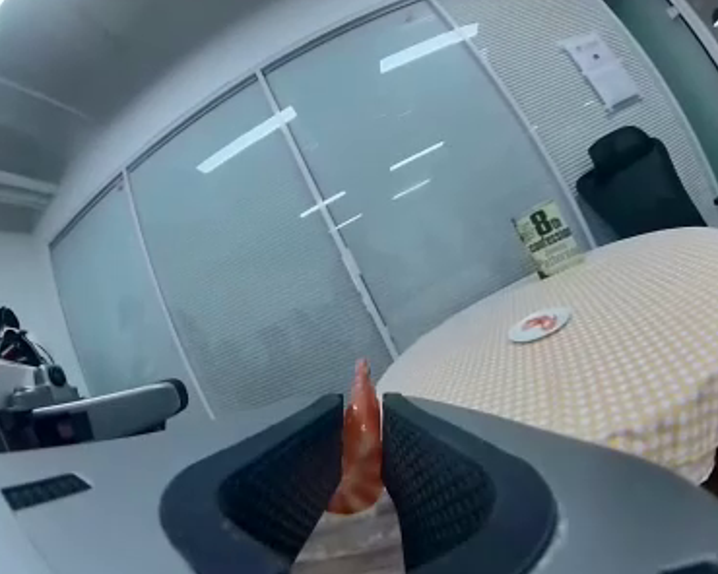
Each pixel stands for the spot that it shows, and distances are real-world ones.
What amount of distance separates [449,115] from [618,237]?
1011mm

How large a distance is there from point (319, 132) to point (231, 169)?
520mm

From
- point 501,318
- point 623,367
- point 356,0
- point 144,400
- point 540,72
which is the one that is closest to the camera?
point 144,400

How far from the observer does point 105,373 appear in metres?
1.676

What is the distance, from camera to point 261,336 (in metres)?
1.466

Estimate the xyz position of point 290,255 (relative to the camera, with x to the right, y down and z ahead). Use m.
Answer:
(-0.340, -0.155, 1.418)

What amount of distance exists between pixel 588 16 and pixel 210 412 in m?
3.292

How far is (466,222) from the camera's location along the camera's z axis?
4.230 feet

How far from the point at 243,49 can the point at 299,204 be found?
1116 mm

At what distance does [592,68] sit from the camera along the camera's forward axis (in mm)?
1095

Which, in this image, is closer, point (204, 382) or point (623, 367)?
point (623, 367)

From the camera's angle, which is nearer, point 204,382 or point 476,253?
point 476,253

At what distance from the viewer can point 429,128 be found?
4.201 feet

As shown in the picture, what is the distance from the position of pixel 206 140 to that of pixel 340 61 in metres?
0.889

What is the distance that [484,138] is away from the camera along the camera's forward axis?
49.03 inches

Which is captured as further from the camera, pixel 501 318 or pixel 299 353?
pixel 299 353

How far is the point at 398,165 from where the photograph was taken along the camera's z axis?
4.317ft

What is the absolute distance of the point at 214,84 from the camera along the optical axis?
142.7 cm

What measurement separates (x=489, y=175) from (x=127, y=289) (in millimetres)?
2203

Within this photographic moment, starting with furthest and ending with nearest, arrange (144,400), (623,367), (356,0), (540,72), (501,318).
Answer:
(356,0) → (540,72) → (501,318) → (623,367) → (144,400)

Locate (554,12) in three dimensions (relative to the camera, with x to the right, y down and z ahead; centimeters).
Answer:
(117.5, -159.2, 110.0)

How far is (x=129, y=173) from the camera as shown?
5.096ft

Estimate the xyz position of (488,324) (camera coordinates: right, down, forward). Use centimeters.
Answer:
(39.4, 12.1, 86.1)
